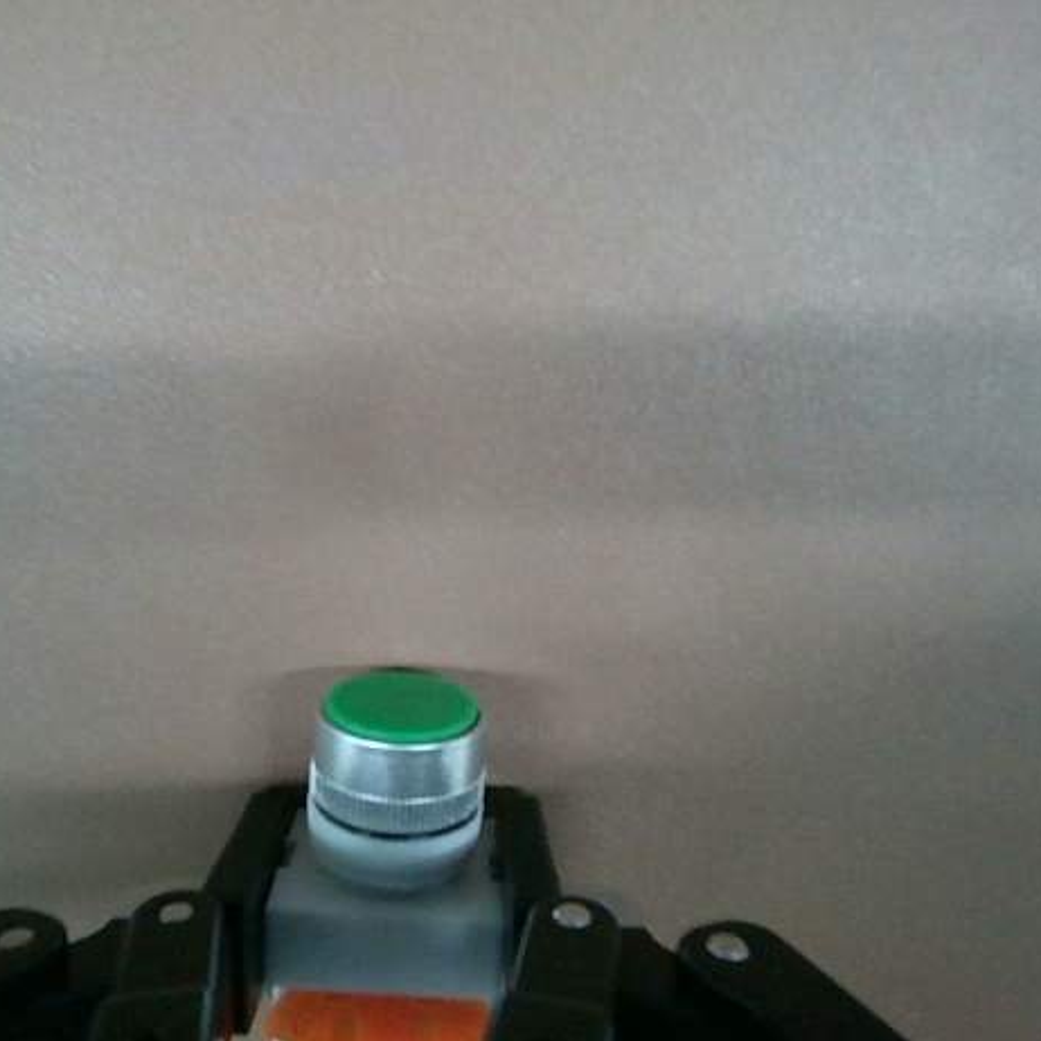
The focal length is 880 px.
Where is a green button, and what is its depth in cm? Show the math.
Position in the image: (388, 708)
Edges: (325, 706), (478, 706)
Span in the image = 478 - 325 = 153 px
Actual span ≈ 2.4 cm
Depth = focal length · actual span / span in the image = 880 · 2.4 / 153 = 13.8 cm
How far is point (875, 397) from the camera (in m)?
0.142
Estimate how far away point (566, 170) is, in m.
0.133
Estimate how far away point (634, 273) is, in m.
0.137
